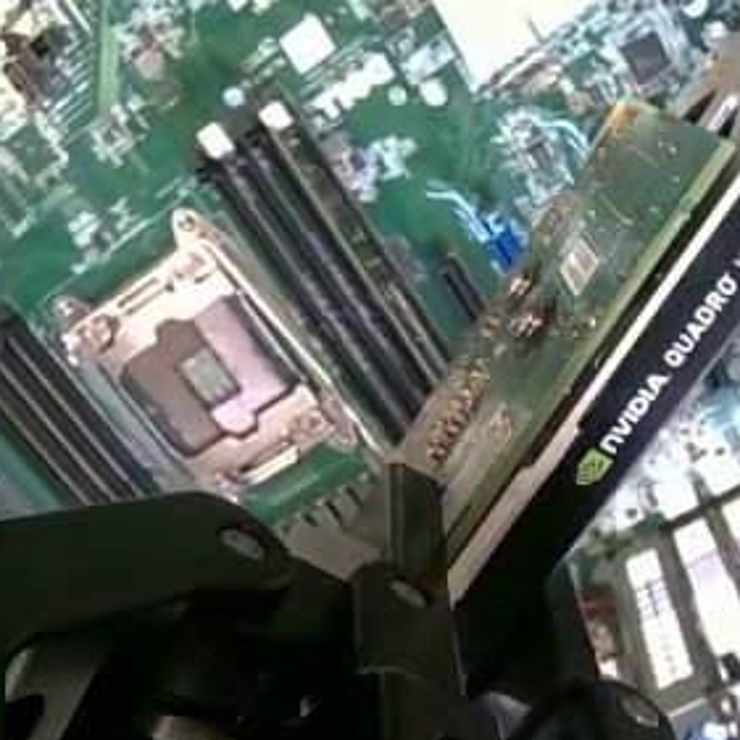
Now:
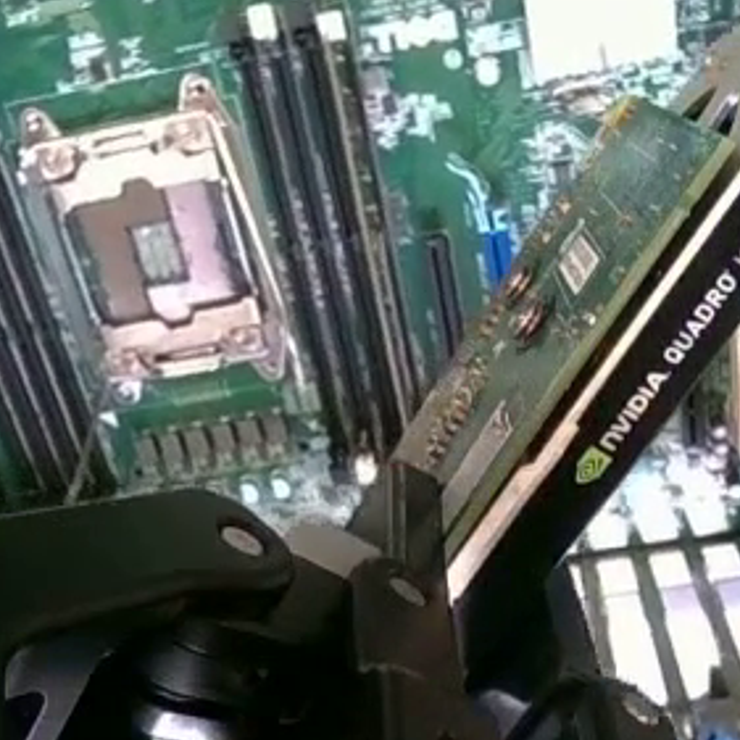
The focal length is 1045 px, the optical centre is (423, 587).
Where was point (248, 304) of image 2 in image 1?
[301, 391]
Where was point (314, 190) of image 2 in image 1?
[321, 267]
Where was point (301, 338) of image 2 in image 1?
[359, 403]
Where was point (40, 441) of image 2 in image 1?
hidden
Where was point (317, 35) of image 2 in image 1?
[266, 130]
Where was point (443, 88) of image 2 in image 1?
[399, 125]
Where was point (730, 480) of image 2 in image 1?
out of view
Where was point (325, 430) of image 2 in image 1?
hidden
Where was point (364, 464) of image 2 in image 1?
hidden
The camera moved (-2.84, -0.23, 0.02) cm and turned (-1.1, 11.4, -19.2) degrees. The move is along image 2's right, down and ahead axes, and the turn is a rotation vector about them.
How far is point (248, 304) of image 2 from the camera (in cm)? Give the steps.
Same point in image 1: (301, 391)
Lens distortion: small
With the camera's turn undone = (301, 391) rotated by (1.1, -11.4, 19.2) degrees = (165, 297)
Disparity in x = 165 - 248 = -83 px
Pixels from centre = 165 - 423 = -258 px
Depth = (focal length * move right - pixels from centre * move ahead) / disparity = (1045 * (-2.84) - (-258) * 0.02) / (-83) = (-2967.8 - (-5.16)) / (-83) = -2962.64 / (-83) = 35.7 cm
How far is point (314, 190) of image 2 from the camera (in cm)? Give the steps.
Same point in image 1: (321, 267)
Lens distortion: small
With the camera's turn undone = (321, 267) rotated by (1.1, -11.4, 19.2) degrees = (228, 184)
Disparity in x = 228 - 314 = -86 px
Pixels from centre = 228 - 423 = -195 px
Depth = (focal length * move right - pixels from centre * move ahead) / disparity = (1045 * (-2.84) - (-195) * 0.02) / (-86) = (-2967.8 - (-3.9)) / (-86) = -2963.9 / (-86) = 34.5 cm
